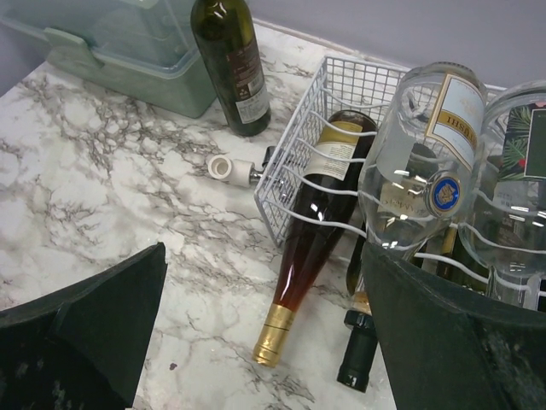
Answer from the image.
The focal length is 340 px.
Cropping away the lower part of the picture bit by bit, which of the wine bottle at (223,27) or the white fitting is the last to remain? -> The wine bottle.
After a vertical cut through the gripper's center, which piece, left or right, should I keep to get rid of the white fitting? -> Right.
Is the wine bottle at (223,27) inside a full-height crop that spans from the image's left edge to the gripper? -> Yes.
